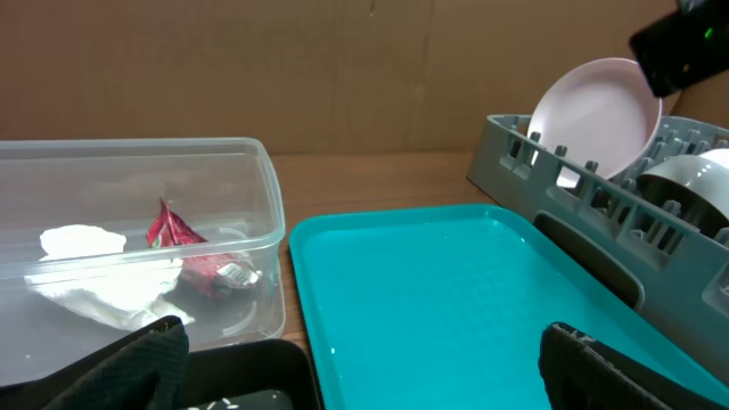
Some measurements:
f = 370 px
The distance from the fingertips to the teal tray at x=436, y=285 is 28.8 cm.
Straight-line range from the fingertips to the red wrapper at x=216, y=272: 18.2 cm.
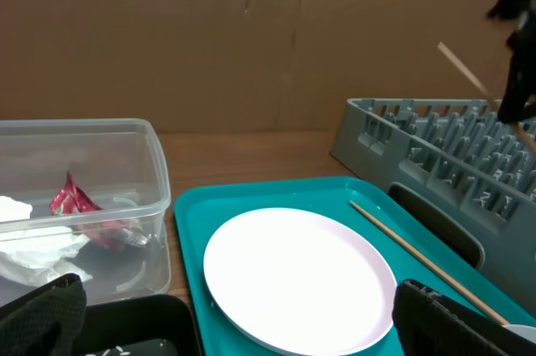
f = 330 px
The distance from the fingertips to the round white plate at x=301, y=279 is 24.3 cm.
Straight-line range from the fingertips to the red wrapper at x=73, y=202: 31.2 cm.
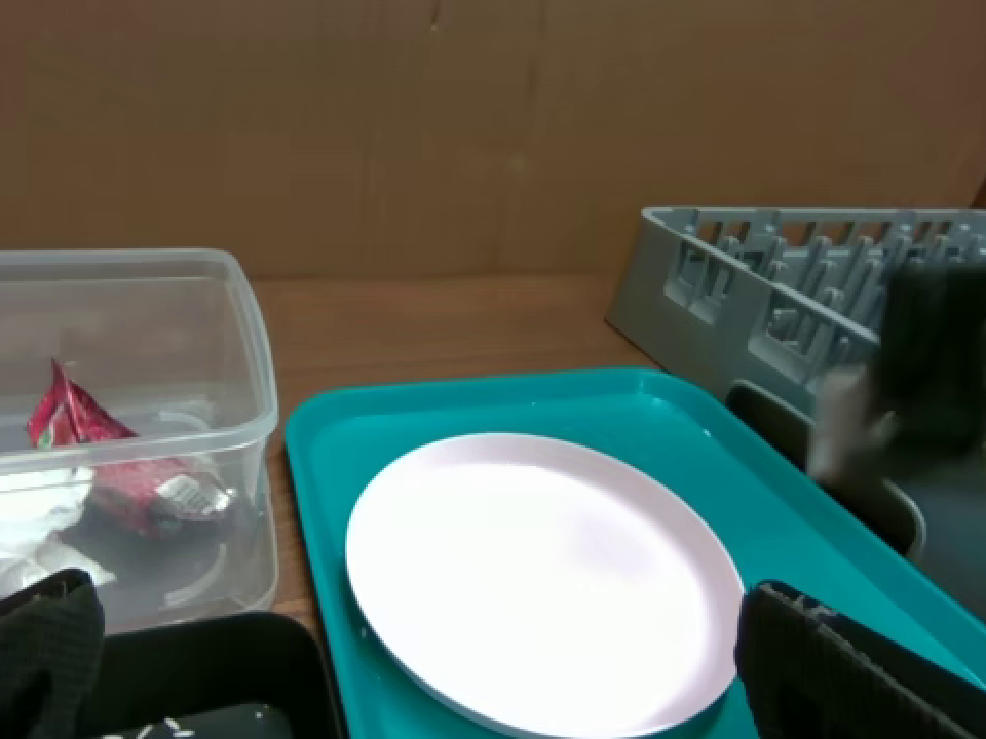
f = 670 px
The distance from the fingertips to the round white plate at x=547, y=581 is 24.2 cm.
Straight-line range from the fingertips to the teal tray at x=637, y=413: 40.6 cm.
